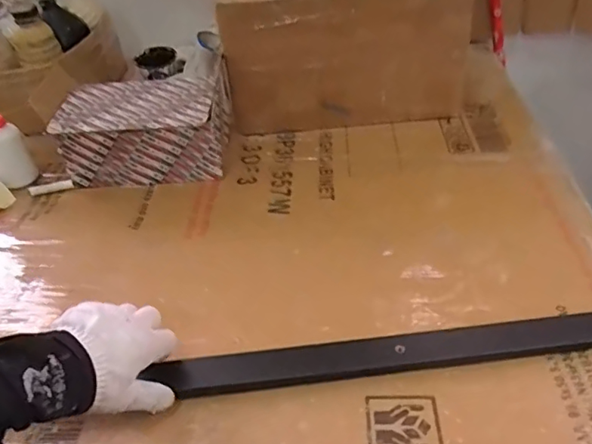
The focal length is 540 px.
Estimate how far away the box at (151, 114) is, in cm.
82.8
